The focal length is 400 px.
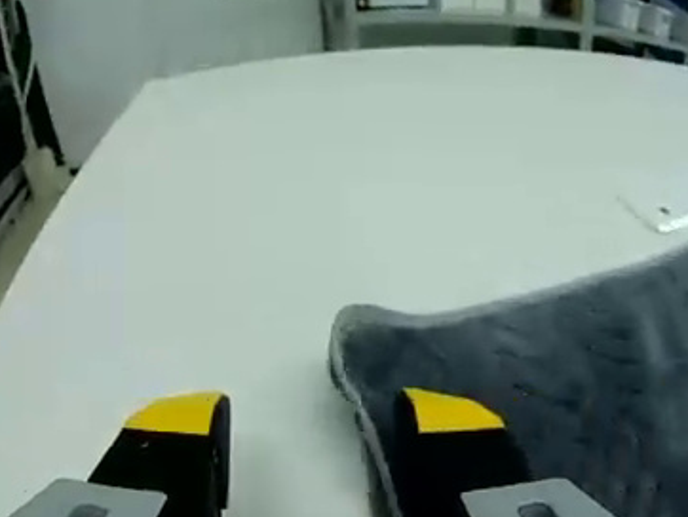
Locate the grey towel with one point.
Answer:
(643, 390)

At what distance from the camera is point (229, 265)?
220 millimetres

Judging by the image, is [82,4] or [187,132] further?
[82,4]

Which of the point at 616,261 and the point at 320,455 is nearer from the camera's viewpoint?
the point at 320,455

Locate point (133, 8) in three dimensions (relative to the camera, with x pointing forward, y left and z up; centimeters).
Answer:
(157.0, 106.4, 126.8)

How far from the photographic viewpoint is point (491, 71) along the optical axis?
21.61 inches

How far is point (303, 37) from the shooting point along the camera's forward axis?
82.12 inches

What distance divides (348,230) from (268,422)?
0.424 feet

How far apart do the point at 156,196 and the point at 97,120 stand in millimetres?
2108

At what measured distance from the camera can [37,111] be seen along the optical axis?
1.611 metres

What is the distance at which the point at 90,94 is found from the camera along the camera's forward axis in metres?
1.741

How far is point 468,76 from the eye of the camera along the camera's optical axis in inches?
20.37

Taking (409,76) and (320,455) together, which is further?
(409,76)

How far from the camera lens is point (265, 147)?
34.3cm

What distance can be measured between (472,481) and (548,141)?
355mm

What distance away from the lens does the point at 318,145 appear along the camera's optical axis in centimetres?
34.1

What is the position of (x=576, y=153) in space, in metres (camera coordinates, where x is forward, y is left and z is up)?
(0.323, -0.220, 0.091)

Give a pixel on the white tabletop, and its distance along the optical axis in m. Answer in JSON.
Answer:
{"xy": [320, 200], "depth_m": 0.269}

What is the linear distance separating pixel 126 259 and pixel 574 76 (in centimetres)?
69.2
